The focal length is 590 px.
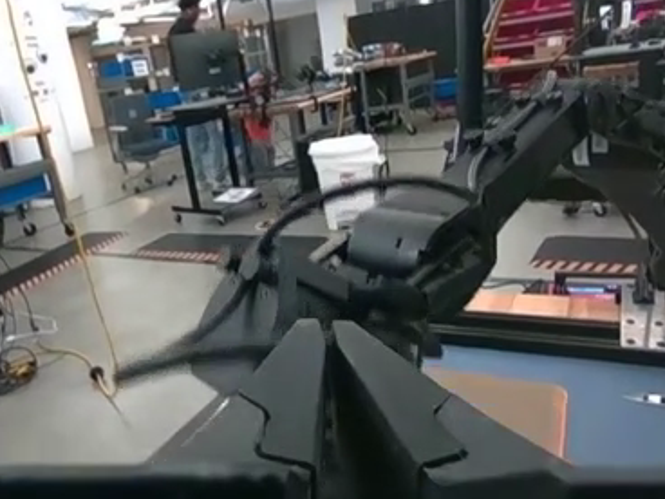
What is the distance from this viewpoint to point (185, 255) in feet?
13.24

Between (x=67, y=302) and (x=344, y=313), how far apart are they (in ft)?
11.73

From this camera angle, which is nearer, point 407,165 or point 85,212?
point 407,165

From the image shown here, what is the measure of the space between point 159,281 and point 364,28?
326.0 cm

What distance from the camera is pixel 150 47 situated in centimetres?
559.2

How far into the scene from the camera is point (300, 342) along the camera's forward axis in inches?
3.72

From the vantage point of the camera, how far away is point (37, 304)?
3.47m

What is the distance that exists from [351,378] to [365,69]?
222.94 inches

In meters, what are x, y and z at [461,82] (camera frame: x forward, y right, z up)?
(1.141, 0.242, 0.319)

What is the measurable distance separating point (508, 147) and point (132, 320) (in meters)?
3.03

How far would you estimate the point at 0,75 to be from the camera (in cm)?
479.9

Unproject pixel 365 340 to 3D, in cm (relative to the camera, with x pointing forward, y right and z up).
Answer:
(9.5, 0.5, -1.5)

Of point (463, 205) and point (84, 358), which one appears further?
point (84, 358)

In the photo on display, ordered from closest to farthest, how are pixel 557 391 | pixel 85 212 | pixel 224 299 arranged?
pixel 224 299 < pixel 557 391 < pixel 85 212

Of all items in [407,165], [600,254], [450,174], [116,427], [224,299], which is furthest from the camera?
[407,165]

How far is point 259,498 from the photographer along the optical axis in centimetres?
3.5

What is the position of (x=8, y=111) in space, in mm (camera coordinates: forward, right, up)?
(4862, -2863, 1221)

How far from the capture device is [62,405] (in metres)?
2.37

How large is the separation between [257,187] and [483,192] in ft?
16.07

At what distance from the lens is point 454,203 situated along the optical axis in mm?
344

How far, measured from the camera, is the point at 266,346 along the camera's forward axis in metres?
0.26

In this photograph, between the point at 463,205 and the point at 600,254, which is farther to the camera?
the point at 600,254

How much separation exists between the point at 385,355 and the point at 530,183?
334 mm
